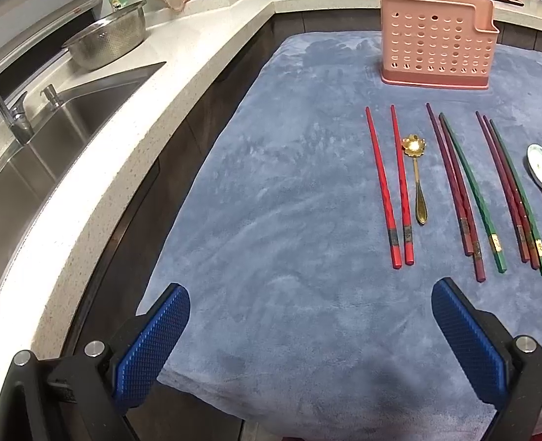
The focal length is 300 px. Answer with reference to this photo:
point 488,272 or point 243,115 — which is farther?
point 243,115

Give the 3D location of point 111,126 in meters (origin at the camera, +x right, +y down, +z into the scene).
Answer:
(-0.240, -0.132, 0.388)

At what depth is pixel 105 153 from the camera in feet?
1.127

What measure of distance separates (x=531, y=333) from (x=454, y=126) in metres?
0.277

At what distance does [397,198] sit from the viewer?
0.291 meters

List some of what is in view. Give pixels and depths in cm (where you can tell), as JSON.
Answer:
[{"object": "steel sink", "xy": [37, 166]}, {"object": "blue-grey cloth", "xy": [297, 249], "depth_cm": 28.6}, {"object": "pink perforated utensil holder", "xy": [437, 45], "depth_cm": 33.0}, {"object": "gold spoon", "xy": [419, 180], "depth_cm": 29.7}]

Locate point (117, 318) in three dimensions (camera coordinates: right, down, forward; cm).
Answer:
(-18.5, 11.8, 31.4)

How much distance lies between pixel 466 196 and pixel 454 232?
0.048 metres

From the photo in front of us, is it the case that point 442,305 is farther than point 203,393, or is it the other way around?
point 203,393

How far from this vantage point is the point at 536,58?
1.295 ft

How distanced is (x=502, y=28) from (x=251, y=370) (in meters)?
0.970

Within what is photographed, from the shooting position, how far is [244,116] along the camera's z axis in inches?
17.07

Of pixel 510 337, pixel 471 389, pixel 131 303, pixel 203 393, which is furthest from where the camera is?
pixel 131 303

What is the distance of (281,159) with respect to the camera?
14.29 inches

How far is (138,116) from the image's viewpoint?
38.4 cm

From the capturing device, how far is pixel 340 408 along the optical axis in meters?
0.200

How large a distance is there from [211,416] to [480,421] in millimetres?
556

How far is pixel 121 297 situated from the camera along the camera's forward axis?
324 millimetres
